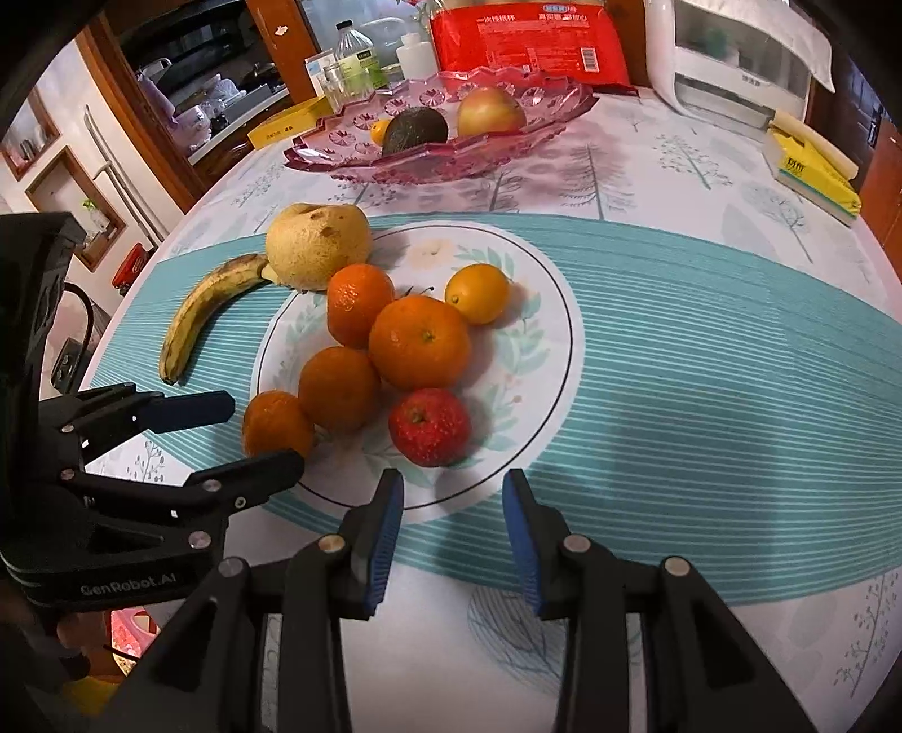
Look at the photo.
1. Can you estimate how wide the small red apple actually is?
around 1.3in
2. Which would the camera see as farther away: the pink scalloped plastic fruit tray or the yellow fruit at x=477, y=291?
the pink scalloped plastic fruit tray
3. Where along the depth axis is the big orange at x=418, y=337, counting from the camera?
around 5.6in
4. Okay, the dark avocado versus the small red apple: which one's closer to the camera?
the small red apple
